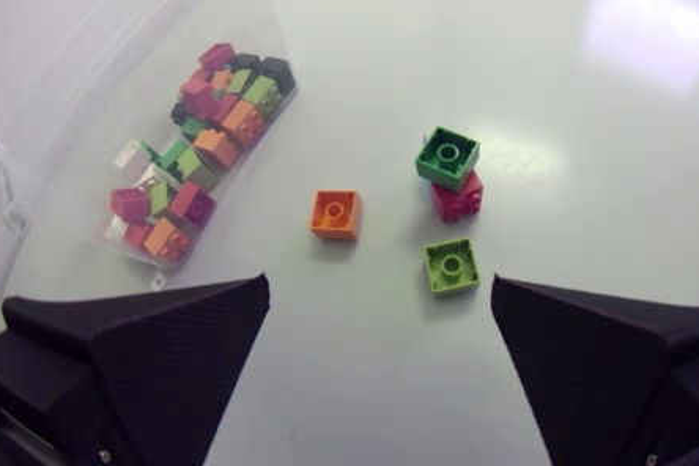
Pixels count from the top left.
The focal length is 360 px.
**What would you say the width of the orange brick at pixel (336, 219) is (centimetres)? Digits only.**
3.7

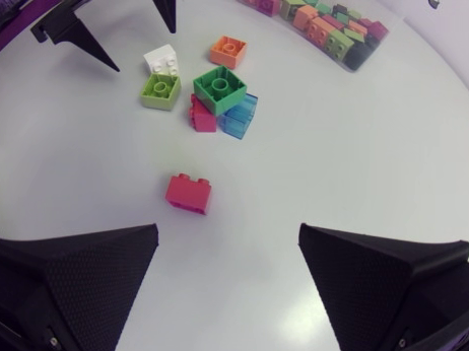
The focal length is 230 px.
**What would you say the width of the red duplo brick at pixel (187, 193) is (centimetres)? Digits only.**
2.2

